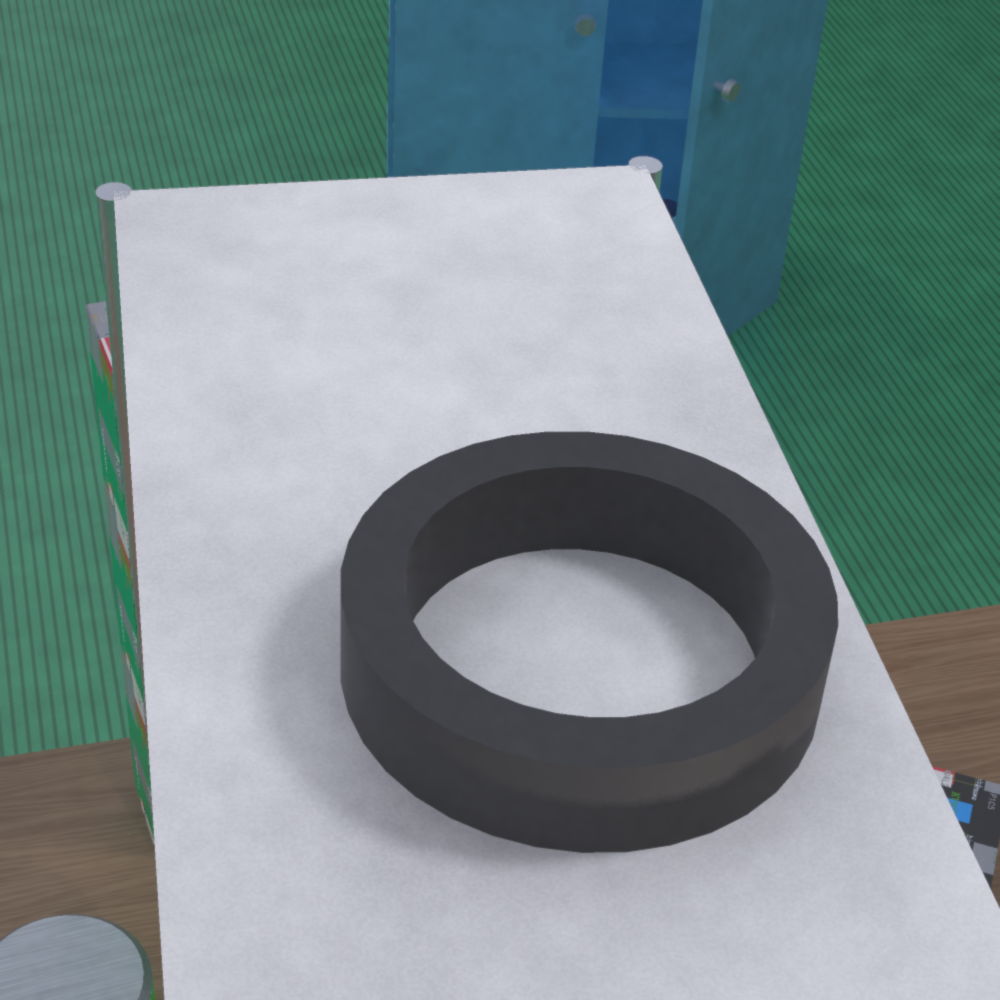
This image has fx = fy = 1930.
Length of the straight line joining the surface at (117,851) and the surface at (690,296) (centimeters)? My estimate is 59.7 cm.
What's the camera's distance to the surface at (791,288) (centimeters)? That's 280.4 cm.
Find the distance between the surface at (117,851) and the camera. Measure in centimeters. It's roughly 101.0 cm from the lens.
